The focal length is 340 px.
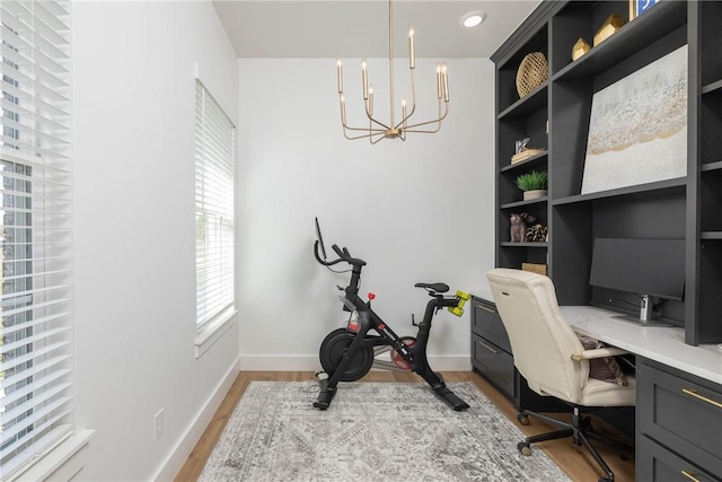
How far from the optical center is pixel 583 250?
7.86 ft

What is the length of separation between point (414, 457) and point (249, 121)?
298 centimetres

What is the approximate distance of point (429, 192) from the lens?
3.22m

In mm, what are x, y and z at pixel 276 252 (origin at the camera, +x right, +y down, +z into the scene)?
(-791, 106, 3184)

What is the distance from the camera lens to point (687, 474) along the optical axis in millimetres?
1275

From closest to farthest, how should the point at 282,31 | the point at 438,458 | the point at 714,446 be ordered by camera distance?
1. the point at 714,446
2. the point at 438,458
3. the point at 282,31

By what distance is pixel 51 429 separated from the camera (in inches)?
41.6

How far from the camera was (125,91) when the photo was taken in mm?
1386

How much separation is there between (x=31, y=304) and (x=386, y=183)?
8.59 ft

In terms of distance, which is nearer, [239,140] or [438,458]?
[438,458]

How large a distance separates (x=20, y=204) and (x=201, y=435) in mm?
1742

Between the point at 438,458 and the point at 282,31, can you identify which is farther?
the point at 282,31

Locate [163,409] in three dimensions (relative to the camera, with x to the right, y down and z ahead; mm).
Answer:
(-983, 835, 1680)

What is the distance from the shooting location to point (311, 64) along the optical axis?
125 inches

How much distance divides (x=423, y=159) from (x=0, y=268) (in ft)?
9.56

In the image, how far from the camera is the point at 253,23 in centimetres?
264

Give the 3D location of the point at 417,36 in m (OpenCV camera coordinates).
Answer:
(0.48, -1.71, 2.83)

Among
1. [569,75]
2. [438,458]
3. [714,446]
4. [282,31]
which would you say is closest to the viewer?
[714,446]

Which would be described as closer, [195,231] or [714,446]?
[714,446]

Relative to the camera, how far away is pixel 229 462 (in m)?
1.87

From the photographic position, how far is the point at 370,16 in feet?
8.45

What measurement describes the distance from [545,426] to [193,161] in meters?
2.84

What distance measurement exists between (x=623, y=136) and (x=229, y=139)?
2907mm
